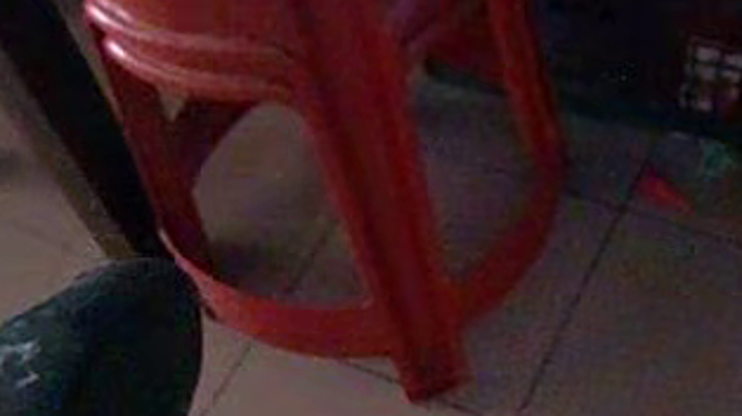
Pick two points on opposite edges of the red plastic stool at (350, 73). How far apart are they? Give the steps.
True span ≈ 33.8 cm
Edges: (124, 125), (529, 33)
Span in the image = sqrt((529 - 124)^2 + (125 - 33)^2) = 415 px
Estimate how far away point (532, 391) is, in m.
0.877
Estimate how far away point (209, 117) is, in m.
0.984
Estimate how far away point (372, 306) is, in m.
0.782
